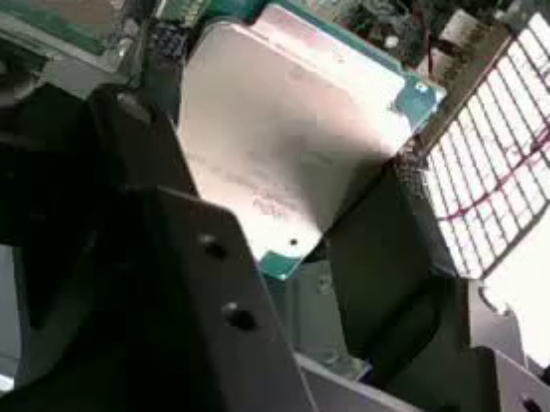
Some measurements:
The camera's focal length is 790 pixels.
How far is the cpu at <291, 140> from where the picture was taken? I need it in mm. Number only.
154
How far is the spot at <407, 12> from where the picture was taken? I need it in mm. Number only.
342
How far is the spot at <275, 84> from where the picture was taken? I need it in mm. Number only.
146
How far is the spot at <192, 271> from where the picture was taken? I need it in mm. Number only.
85
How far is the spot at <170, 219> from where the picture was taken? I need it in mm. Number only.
91
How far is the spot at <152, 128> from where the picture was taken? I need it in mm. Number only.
116
